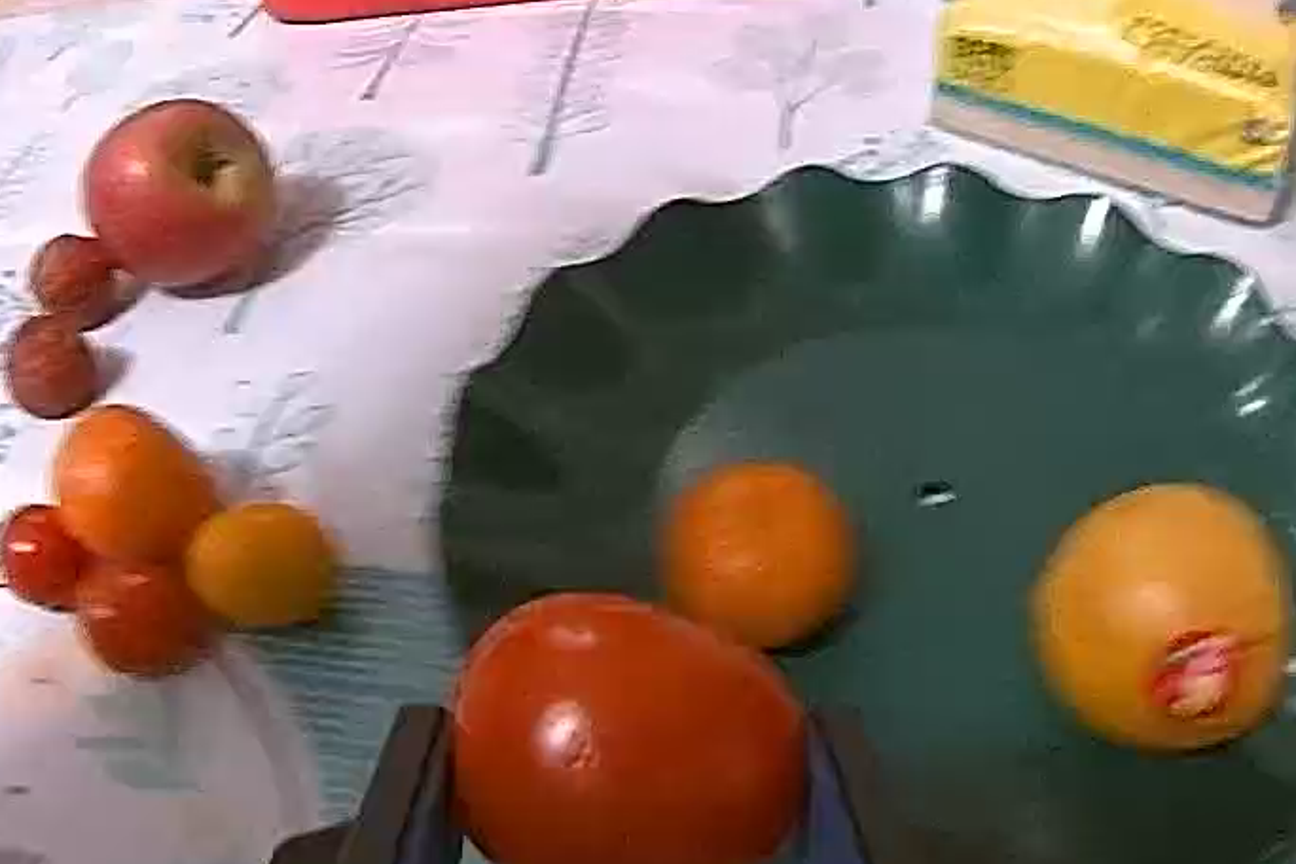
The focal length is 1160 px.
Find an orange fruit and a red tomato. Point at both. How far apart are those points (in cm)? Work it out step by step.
Orange fruit: pixel (753, 537), depth ≈ 23.4 cm
Red tomato: pixel (626, 751), depth ≈ 10.6 cm
Difference across the image ≈ 2.7 cm
Depth difference = 23.4 - 10.6 = 12.8 cm
Straight-line distance = √(difference across the image² + depth difference²) = √(2.7² + 12.8²) = 13.1 cm
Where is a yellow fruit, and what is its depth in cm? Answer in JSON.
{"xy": [1164, 614], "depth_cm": 20.2}
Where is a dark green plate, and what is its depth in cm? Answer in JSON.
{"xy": [974, 357], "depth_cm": 31.5}
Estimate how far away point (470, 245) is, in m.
0.384
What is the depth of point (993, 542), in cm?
26.7
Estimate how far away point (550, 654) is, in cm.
11.2
